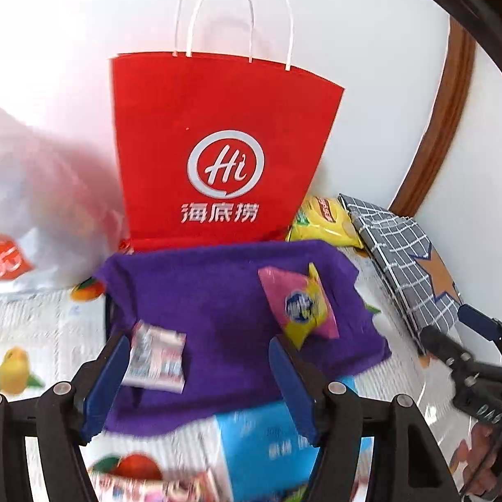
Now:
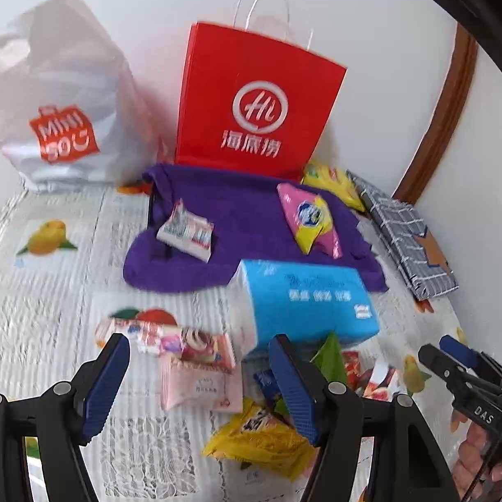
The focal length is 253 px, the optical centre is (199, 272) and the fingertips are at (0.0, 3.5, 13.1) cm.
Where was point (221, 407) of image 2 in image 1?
out of view
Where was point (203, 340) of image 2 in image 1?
[185, 489]
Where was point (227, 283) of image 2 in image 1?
[205, 417]
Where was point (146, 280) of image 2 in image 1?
[121, 430]
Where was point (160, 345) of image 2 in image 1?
out of view
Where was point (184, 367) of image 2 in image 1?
out of view
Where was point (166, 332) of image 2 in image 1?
[148, 489]
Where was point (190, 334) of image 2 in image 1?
[171, 487]
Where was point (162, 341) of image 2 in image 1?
[146, 500]
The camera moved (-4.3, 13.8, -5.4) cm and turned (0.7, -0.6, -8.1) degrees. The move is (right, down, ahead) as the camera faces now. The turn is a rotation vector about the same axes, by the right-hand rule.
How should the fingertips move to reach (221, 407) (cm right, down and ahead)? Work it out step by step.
Same point in image 1: out of view, so can't triangulate
Depth: about 19.4 cm
Right of the camera: about 1.9 cm
Down from the camera: about 11.5 cm
From the fingertips = (right, down, depth) - fingertips = (1.9, 11.5, 19.4) - (0.0, 3.5, 13.1) = (1.9, 8.0, 6.3) cm
Would the fingertips close on that exact spot? no
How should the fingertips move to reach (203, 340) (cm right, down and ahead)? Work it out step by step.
Same point in image 1: (185, 489)
Lens distortion: too large to triangulate
Depth: about 21.8 cm
Right of the camera: about 0.4 cm
Down from the camera: about 6.0 cm
From the fingertips = (right, down, depth) - fingertips = (0.4, 6.0, 21.8) - (0.0, 3.5, 13.1) = (0.4, 2.5, 8.7) cm
Would the fingertips close on that exact spot? no
